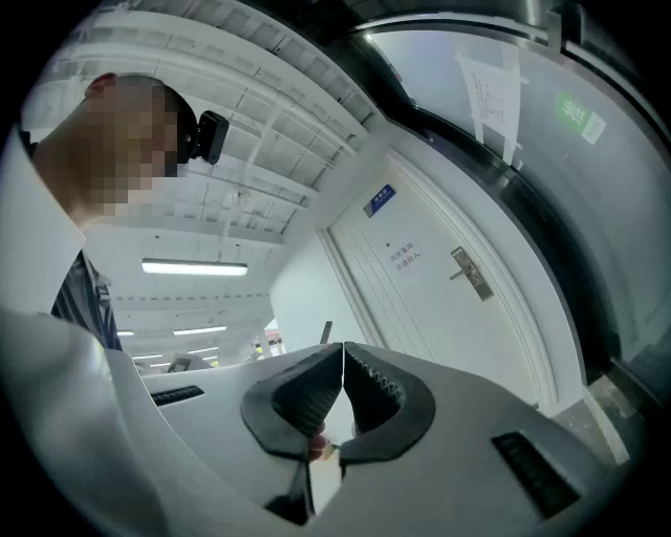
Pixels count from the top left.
- depth to the door seen at (419,315) (feet): 3.0
- closest to lens, the spot at (234,181) or the spot at (271,130): spot at (271,130)
- farthest of the spot at (238,237) and the spot at (209,229): spot at (238,237)
- closer to viewer the spot at (264,308) vs the spot at (311,242): spot at (311,242)
- estimated depth of the spot at (409,269) (feet): 3.2
- true distance the door seen at (419,315) to the spot at (311,242) (feet): 3.9
